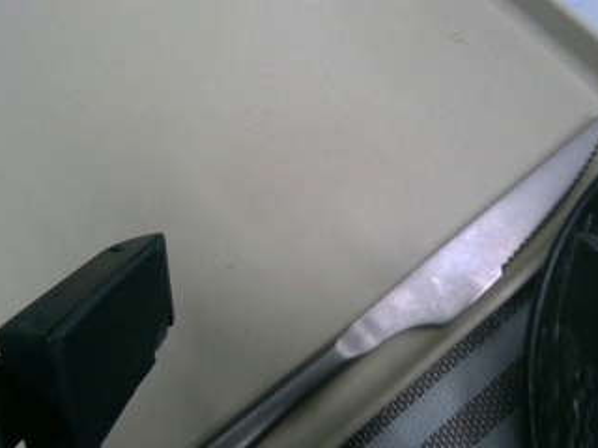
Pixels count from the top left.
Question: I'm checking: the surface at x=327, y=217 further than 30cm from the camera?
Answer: no

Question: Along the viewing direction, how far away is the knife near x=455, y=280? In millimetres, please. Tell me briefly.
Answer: Along the camera's viewing axis, the knife near x=455, y=280 is 141mm out.

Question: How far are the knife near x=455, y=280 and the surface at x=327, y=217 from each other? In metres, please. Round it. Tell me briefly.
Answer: The actual distance between the knife near x=455, y=280 and the surface at x=327, y=217 is close to 0.05m.

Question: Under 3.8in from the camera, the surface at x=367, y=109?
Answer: no

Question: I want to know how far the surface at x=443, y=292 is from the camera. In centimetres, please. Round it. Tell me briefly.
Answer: From the lens, the surface at x=443, y=292 is about 14cm away.

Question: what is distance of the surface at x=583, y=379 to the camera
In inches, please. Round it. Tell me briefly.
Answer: From where the picture was taken, the surface at x=583, y=379 is about 4in away.

